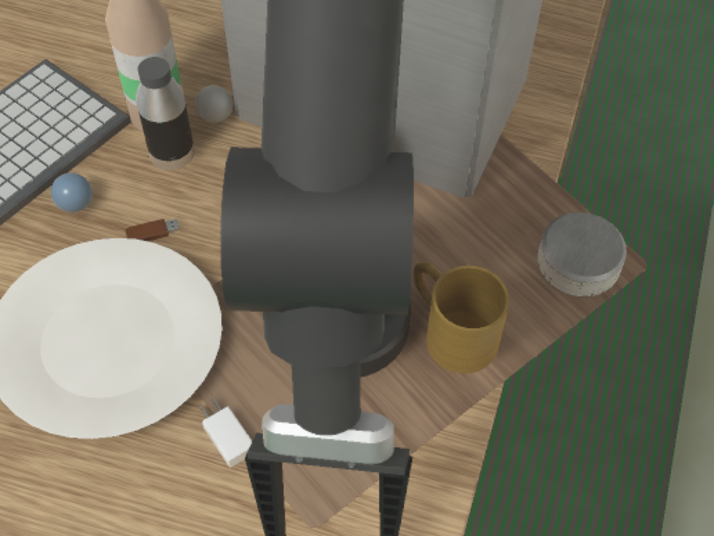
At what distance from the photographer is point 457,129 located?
101.3cm

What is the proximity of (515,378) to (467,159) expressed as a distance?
84.1cm

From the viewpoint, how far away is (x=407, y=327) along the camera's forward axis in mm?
970

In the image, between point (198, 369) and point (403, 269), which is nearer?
point (403, 269)

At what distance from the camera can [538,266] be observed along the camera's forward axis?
1041 mm

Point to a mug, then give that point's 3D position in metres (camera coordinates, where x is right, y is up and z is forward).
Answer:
(467,308), at (0.107, -0.039, 1.007)

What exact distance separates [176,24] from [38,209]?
292mm

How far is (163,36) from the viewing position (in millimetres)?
1040

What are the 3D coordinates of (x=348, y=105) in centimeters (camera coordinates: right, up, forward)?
(-0.4, 8.4, 54.0)

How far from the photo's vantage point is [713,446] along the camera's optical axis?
1447 mm

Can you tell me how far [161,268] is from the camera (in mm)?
1027

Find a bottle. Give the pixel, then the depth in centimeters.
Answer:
[134,17], 100.9 centimeters

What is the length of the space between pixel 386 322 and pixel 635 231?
1.145 metres

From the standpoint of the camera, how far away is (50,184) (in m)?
1.093

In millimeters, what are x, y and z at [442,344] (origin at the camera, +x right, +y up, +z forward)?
(78, -70, 951)

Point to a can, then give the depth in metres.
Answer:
(581,254), 1.013 metres

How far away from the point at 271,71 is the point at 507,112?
62.1cm

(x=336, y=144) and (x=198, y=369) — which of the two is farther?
(x=198, y=369)

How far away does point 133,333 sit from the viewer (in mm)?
996

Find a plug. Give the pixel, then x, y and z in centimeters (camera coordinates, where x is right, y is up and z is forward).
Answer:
(152, 230), at (-20.3, 3.7, 105.8)
